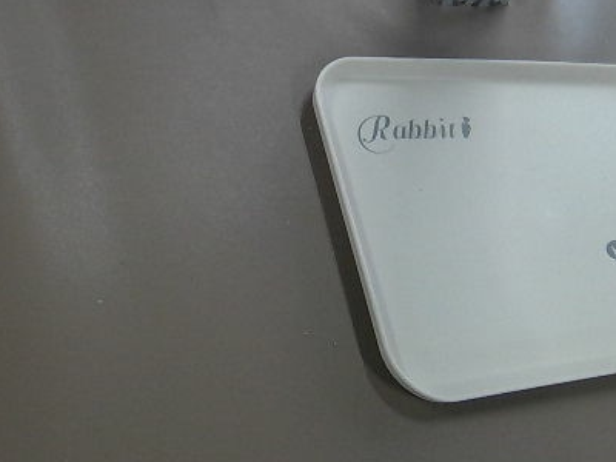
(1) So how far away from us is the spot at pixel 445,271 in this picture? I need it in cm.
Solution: roughly 43.3 centimetres
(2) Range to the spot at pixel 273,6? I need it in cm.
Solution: roughly 47.5 centimetres
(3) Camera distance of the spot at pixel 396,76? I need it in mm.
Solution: roughly 486 millimetres
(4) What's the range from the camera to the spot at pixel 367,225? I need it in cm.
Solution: roughly 42.5 centimetres
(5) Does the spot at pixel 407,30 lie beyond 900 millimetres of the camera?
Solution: nope
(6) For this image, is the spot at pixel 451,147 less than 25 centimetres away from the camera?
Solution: nope
